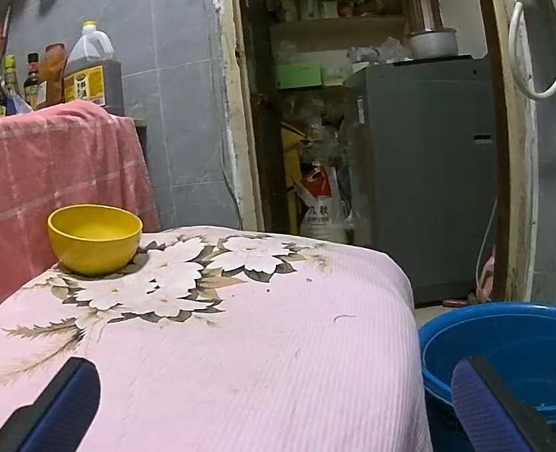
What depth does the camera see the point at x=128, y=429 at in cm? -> 23.5
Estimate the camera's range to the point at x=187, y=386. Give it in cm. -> 28.5
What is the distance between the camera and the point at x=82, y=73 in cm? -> 79.8
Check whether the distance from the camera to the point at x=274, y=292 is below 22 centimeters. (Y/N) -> N
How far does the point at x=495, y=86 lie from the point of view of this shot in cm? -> 97.9
